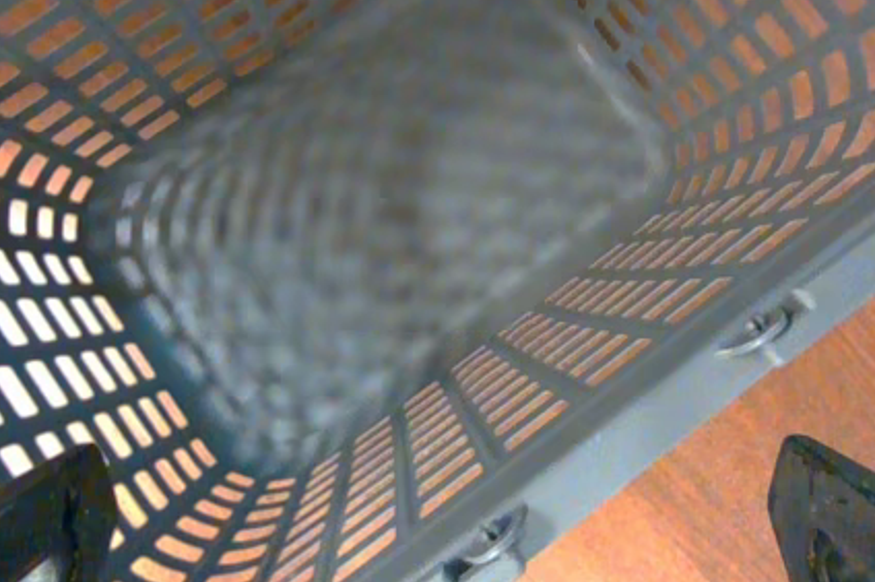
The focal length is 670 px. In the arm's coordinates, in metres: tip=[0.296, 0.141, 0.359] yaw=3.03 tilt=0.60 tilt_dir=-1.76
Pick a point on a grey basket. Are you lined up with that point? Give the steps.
Grey basket: pixel (832, 34)
Spot straight below the gripper: (419, 368)
Gap right in the picture ≈ 0.179 m
Gap up in the picture ≈ 0.154 m
Picture right, in the arm's axes = (cos(yaw), sin(yaw)) = (cos(3.03), sin(3.03)) = (-0.994, 0.111)
Picture up, in the arm's axes = (-sin(yaw), cos(yaw)) = (-0.111, -0.994)
Move = gap right × picture right + gap up × picture up = 0.179 × (-0.994, 0.111) + 0.154 × (-0.111, -0.994) = (-0.195, -0.133) m
Target = tip + move = (0.296, 0.141) + (-0.195, -0.133) = (0.101, 0.008) m
Distance to move = √((-0.195)² + (-0.133)²) = 0.236 m
Lined up (within 0.02 m)? 0.236 ≥ 0.02, so no
